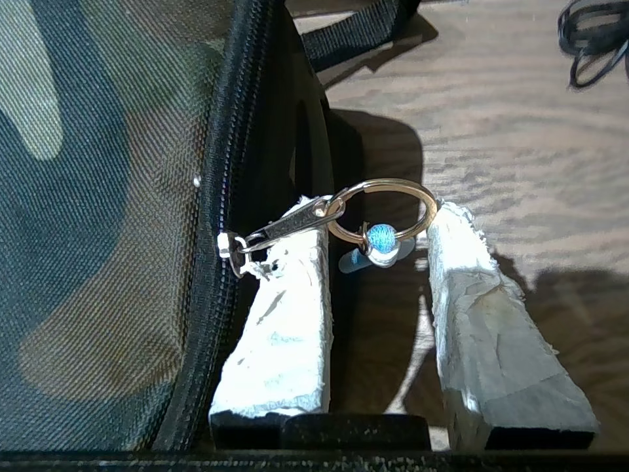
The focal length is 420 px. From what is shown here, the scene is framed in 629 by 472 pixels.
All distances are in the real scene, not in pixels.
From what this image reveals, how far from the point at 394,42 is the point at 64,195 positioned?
0.230 m

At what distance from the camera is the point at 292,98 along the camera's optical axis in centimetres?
14.5

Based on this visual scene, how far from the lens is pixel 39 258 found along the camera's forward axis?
0.138 m

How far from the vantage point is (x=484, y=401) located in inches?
2.74

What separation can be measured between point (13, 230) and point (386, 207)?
0.628ft

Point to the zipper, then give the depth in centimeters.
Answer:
(218, 197), 11.5 centimeters

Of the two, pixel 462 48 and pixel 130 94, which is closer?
pixel 130 94

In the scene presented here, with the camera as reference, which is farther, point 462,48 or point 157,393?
point 462,48

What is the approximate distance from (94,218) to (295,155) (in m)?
0.066

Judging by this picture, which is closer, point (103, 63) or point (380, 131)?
point (103, 63)

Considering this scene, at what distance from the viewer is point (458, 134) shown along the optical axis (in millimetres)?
264

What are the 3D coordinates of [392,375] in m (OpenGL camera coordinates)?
(0.047, -0.084, -0.253)

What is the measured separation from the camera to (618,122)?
0.231 m

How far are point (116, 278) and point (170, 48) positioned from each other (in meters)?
0.071

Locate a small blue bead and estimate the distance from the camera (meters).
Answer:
(382,238), 0.124 meters

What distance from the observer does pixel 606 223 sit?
0.740ft

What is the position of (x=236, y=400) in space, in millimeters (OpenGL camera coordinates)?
(-13, -28, -74)

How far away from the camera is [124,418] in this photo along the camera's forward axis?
0.121 m

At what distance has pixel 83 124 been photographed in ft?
0.452

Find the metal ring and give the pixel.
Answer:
[382, 210]
